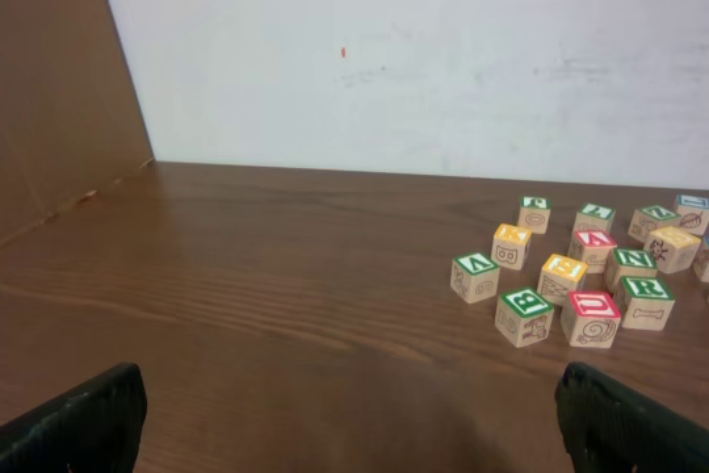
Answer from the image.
If I'm facing the camera, should I look to my left or right of the wooden cube at 590,317 to find the wooden block at 473,281? -> Right.
The arm must reach the wooden block at 473,281, starting from the wooden cube at 590,317; which direction across the image is that, left or right? -> Left.
